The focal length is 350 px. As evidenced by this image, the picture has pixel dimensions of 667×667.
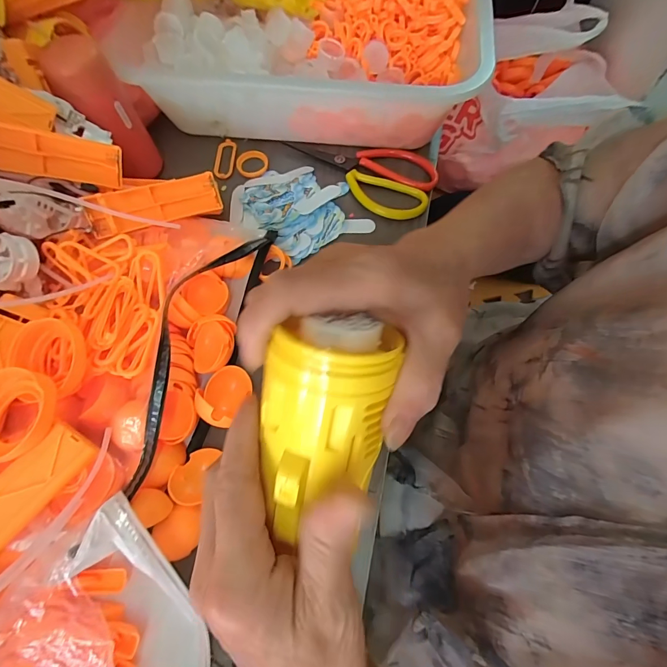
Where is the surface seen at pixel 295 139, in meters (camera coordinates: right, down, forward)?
(-0.044, -0.221, 0.401)

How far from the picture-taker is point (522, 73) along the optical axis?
2.075 feet

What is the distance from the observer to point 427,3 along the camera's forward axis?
36.9 cm

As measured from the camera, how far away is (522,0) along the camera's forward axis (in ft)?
2.927

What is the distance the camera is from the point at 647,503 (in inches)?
5.91

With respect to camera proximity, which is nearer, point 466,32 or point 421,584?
point 421,584

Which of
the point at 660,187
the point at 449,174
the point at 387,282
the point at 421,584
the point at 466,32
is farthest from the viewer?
the point at 449,174

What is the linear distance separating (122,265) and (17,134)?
0.119 m

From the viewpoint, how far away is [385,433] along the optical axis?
141mm

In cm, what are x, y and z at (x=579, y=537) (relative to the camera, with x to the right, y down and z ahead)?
(11.4, 9.5, 16.2)

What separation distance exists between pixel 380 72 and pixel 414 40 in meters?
0.047

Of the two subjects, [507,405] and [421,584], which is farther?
[421,584]

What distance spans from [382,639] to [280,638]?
0.273 meters

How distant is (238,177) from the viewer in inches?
15.48

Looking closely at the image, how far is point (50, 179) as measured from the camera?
0.948 feet

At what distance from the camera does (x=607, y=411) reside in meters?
0.170

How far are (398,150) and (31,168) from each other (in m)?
0.341

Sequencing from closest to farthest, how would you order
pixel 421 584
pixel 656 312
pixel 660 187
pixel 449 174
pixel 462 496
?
1. pixel 656 312
2. pixel 660 187
3. pixel 462 496
4. pixel 421 584
5. pixel 449 174

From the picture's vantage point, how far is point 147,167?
0.375 m

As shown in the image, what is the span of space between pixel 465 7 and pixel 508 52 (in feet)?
0.691

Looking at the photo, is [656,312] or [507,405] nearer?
[656,312]

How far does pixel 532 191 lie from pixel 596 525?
0.693 feet

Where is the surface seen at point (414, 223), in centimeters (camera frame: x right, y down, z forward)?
(8.5, -11.5, 36.7)
